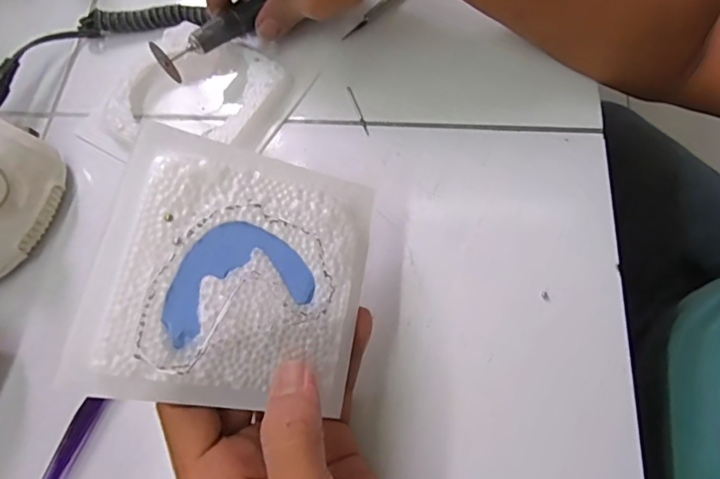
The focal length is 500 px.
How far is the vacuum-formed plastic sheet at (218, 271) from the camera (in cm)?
24.4
